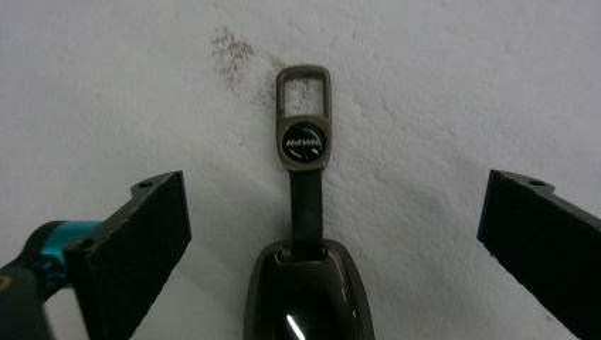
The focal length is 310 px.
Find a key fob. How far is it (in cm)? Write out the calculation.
Location: (308, 305)
Edges: (248, 289), (363, 289)
Apparent size = 363 - 248 = 115 px
Physical size ≈ 3.6 cm
Distance = focal length * physical size / apparent size = 310 * 3.6 / 115 = 9.7 cm
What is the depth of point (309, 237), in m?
0.101
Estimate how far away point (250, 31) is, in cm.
13.1
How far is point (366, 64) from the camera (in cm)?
12.5
